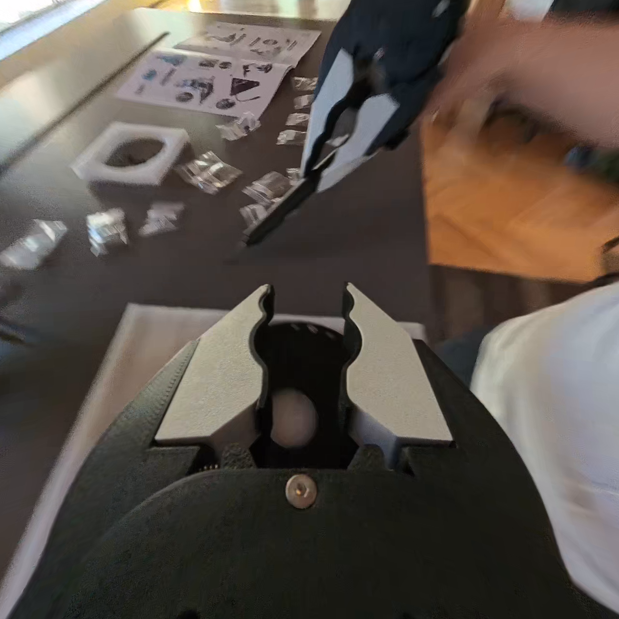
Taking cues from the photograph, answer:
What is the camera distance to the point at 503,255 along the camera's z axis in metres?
1.647

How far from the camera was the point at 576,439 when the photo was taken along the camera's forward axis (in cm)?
20.5

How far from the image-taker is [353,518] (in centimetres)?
4.6

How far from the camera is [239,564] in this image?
0.042m

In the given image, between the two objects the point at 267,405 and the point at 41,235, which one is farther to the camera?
the point at 41,235

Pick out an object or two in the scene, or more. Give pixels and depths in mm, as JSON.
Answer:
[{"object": "printed sheet", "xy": [207, 80], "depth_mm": 485}]

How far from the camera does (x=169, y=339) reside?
23.7 centimetres

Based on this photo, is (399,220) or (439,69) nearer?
(439,69)

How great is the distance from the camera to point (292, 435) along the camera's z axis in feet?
0.638

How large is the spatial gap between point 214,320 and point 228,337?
0.163 metres

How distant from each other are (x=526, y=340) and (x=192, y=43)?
0.868m

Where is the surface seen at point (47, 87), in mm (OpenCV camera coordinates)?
(-487, -412, 482)

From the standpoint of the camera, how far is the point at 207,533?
45 millimetres

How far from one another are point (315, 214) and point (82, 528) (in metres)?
0.318

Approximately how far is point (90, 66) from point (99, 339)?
2.111 ft

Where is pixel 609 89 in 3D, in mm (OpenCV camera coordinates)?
(244, -180, 212)

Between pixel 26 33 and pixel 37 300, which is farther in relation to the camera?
pixel 26 33

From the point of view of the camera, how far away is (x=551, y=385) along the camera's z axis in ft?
0.771
